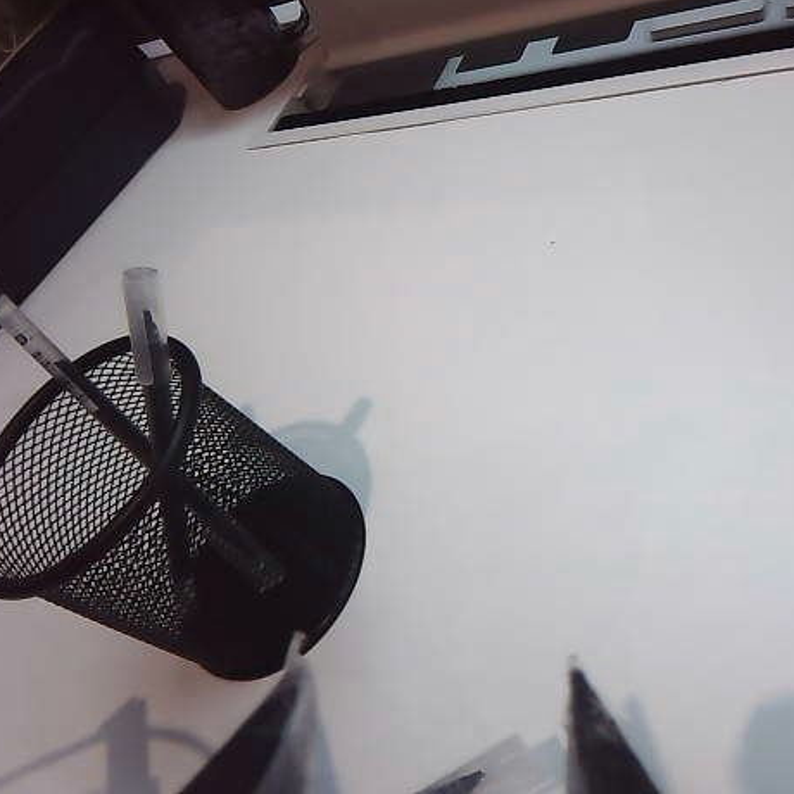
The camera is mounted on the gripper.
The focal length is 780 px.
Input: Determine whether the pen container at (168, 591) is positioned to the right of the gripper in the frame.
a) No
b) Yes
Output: a
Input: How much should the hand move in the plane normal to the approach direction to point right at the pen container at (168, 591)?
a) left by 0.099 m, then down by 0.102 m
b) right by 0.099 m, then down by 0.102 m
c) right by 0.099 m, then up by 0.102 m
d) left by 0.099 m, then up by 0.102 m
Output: a
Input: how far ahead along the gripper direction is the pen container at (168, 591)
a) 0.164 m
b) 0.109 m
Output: b
